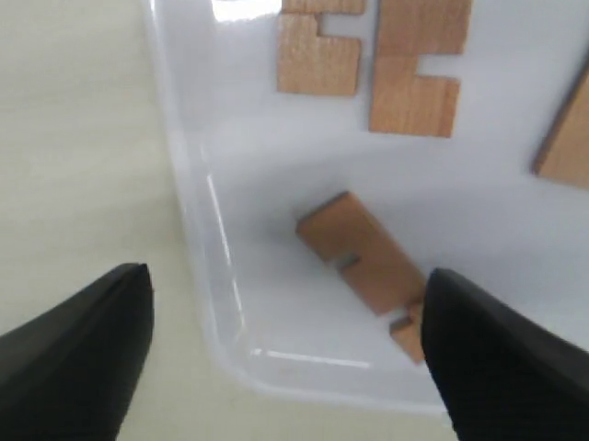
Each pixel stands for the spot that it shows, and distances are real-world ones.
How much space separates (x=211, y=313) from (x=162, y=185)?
58 millimetres

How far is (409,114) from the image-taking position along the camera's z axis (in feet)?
0.461

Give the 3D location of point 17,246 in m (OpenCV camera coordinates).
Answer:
(-0.123, 0.021, 0.205)

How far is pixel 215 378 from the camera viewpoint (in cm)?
20.5

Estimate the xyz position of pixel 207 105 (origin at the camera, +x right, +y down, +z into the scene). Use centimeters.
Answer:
(-2.9, -3.2, 15.5)

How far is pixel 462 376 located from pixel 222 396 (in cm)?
13.9

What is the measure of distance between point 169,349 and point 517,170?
15.9 centimetres

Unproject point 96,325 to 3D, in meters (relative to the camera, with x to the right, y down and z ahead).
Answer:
(-0.039, 0.025, 0.090)

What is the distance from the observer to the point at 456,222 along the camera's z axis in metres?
0.153

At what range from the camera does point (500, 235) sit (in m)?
0.152

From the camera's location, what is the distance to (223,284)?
7.19 inches

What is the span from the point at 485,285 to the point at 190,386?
0.450 ft

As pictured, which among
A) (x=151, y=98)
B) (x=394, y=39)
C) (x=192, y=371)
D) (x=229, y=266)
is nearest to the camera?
(x=394, y=39)

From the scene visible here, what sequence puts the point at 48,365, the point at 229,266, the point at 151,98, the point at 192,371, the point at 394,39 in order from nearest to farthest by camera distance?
the point at 48,365 < the point at 394,39 < the point at 151,98 < the point at 229,266 < the point at 192,371

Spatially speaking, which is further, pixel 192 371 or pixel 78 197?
pixel 192 371

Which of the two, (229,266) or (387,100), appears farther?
(229,266)

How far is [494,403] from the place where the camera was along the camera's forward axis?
8.5 centimetres

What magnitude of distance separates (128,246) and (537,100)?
0.157 metres

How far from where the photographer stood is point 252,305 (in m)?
0.184

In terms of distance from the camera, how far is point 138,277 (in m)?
0.111

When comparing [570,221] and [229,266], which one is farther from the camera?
[229,266]

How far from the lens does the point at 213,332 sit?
7.64 inches
